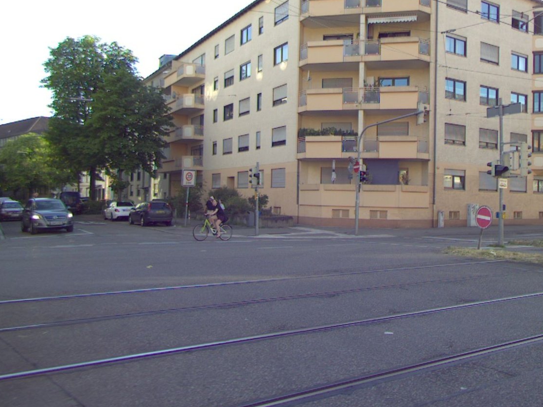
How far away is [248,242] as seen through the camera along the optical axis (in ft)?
54.3

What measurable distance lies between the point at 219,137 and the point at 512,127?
23257 millimetres

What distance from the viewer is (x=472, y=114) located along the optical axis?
99.7 feet

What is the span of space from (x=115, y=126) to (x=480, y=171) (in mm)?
28776

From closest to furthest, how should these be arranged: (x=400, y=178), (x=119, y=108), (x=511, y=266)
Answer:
(x=511, y=266) < (x=400, y=178) < (x=119, y=108)

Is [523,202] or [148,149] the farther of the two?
[148,149]

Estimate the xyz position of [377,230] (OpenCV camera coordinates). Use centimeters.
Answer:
(540, 133, 2397)

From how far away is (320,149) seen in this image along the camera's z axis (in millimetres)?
28452

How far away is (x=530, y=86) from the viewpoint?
32972mm

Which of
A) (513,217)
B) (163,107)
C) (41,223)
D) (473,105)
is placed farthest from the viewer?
(163,107)

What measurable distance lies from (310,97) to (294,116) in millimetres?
1666

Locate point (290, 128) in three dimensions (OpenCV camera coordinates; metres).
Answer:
(1.32, -4.72, 31.38)

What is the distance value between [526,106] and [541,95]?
1.27 m

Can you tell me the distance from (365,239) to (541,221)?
20.7 m

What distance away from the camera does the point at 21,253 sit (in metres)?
13.0

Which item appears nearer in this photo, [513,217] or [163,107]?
[513,217]

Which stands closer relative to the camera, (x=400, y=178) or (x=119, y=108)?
(x=400, y=178)

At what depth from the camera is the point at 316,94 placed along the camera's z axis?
93.4 feet

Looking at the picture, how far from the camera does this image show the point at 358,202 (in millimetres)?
27923

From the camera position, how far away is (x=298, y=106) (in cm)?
2927

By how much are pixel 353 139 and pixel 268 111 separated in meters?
8.37

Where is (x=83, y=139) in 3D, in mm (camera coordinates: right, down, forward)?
(-15673, -5232, 41423)

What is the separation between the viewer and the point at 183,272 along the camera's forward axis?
921cm
